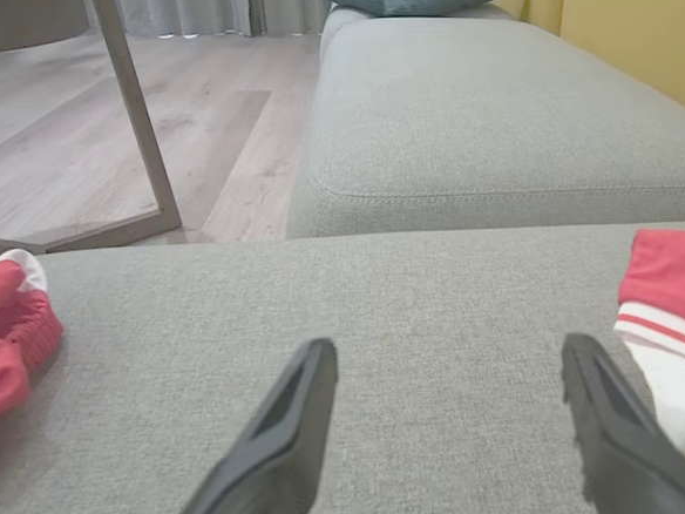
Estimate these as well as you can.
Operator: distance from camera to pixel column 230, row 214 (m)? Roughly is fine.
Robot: 1.41
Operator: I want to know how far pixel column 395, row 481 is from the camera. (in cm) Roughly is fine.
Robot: 21
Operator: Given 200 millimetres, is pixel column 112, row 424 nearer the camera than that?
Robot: Nope.
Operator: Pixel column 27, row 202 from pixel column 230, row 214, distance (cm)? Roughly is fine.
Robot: 50
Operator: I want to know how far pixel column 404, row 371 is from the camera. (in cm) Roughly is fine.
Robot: 27
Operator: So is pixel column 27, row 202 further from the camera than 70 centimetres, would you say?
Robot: Yep.
